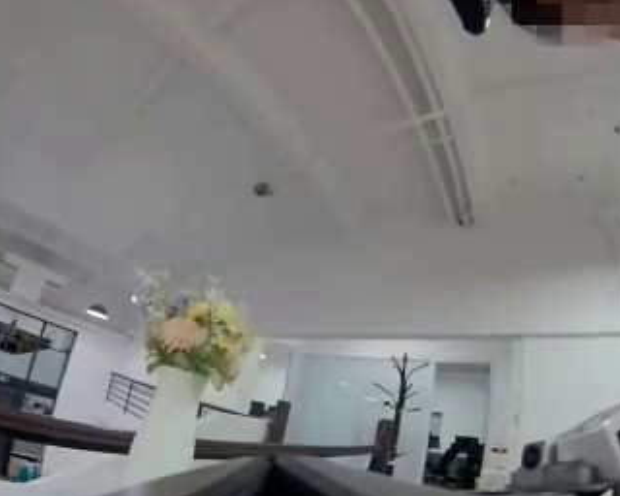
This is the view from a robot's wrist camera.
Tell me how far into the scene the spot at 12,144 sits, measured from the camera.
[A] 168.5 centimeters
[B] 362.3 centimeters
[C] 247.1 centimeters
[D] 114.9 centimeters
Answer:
C
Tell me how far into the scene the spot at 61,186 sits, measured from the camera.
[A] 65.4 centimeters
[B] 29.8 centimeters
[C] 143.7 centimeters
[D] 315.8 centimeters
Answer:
D
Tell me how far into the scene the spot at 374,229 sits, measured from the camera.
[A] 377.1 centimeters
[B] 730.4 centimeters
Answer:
A
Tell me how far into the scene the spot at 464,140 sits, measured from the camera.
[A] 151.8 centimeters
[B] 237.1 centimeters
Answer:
B
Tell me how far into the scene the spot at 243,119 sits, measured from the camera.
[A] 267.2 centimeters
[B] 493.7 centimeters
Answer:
A
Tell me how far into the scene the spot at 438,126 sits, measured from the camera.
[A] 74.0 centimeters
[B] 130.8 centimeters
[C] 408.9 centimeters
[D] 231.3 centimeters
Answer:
D
